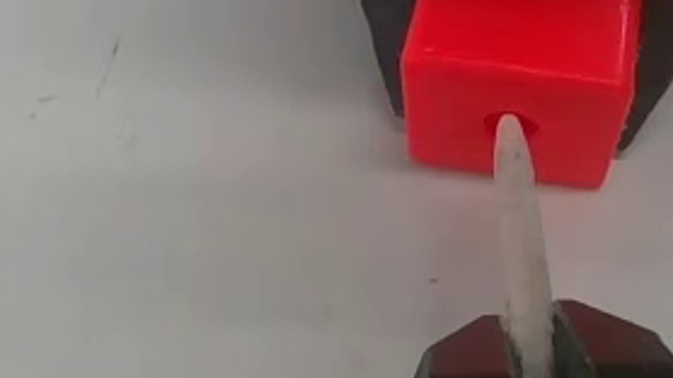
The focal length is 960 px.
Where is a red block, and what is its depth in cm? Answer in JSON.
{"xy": [524, 39], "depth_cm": 12.0}
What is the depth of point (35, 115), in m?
0.148
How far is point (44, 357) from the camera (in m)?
0.133
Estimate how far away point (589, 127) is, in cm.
12.6
